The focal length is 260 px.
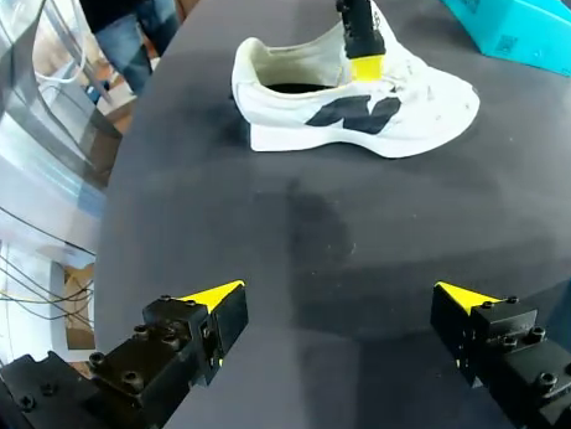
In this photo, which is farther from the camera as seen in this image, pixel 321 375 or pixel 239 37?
pixel 239 37

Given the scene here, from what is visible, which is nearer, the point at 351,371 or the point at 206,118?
the point at 351,371

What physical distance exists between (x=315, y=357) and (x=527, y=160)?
0.364 meters

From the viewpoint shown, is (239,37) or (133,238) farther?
(239,37)

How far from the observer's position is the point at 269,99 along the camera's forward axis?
228 millimetres

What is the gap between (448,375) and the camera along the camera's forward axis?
18.7 centimetres

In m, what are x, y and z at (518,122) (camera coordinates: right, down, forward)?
(0.339, -0.134, 0.252)

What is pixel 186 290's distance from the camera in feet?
0.882

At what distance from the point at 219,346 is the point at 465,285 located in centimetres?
24.0

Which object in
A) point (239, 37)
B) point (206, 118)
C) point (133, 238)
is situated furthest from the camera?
point (239, 37)

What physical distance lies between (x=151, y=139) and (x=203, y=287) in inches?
9.40

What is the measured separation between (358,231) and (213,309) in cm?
19.2

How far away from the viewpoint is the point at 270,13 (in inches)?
16.88

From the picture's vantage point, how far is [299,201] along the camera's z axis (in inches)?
10.90

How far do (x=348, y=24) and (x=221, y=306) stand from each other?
0.202m

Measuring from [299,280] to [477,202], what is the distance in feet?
0.708

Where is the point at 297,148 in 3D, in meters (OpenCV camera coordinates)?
(0.013, -0.075, 0.289)

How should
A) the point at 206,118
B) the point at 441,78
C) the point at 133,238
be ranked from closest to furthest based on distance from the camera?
the point at 441,78 → the point at 133,238 → the point at 206,118

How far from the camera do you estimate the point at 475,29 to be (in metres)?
0.300

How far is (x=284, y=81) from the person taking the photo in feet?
0.901

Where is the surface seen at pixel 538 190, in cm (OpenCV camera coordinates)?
(32.3, -2.4, 21.8)

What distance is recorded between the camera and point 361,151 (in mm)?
282

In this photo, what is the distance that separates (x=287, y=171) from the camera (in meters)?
0.291
